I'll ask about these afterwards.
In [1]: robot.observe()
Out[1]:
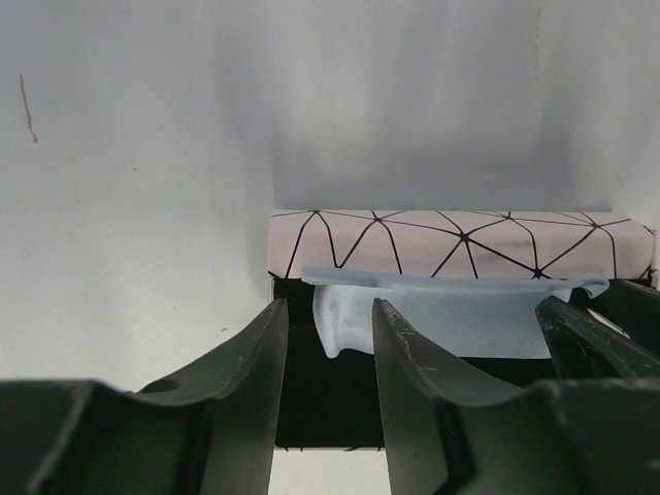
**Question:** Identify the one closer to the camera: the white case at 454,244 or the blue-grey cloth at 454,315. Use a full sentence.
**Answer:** Of the white case at 454,244 and the blue-grey cloth at 454,315, nearest the camera position is the white case.

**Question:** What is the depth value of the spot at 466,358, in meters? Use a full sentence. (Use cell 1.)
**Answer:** The distance from the camera to the spot at 466,358 comes out to 0.193 metres.

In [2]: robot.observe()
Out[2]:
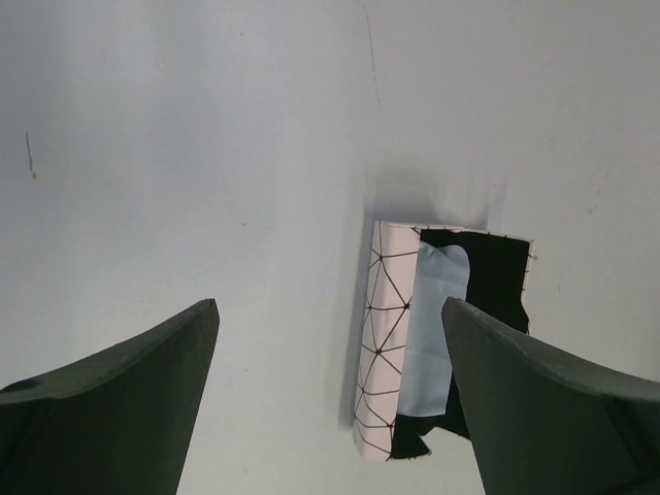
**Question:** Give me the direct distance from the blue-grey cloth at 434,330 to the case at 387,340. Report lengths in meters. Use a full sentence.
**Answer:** The estimated distance from the case at 387,340 to the blue-grey cloth at 434,330 is 0.043 metres.

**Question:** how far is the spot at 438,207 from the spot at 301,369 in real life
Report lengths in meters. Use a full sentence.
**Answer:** The Euclidean distance from the spot at 301,369 to the spot at 438,207 measures 0.147 metres.

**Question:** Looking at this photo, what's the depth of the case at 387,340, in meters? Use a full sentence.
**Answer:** The case at 387,340 is at a depth of 0.260 metres.

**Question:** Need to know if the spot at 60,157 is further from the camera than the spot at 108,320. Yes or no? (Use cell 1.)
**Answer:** No

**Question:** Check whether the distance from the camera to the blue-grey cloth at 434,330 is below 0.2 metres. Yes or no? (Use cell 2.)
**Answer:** No

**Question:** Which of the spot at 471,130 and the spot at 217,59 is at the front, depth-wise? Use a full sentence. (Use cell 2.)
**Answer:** Measured from the camera, the closer of the spot at 471,130 and the spot at 217,59 is the spot at 217,59.

